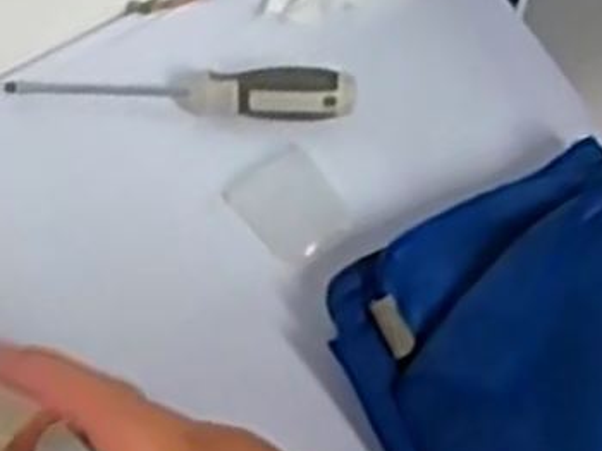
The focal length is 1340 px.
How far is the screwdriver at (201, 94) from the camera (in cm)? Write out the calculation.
Edge pixels: (4, 94), (355, 94)
Actual size across the view ≈ 18.7 cm
Size in the image = 355 − 4 = 351 px
Distance from the camera = focal length × actual size ÷ size in the image = 1340 × 18.7 ÷ 351 = 71.4 cm
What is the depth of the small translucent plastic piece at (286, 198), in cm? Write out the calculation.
Edge pixels: (250, 166), (315, 254)
Actual size across the view ≈ 5.8 cm
Size in the image = √((315 − 250)² + (254 − 166)²) = 109 px
Distance from the camera = focal length × actual size ÷ size in the image = 1340 × 5.8 ÷ 109 = 71.3 cm
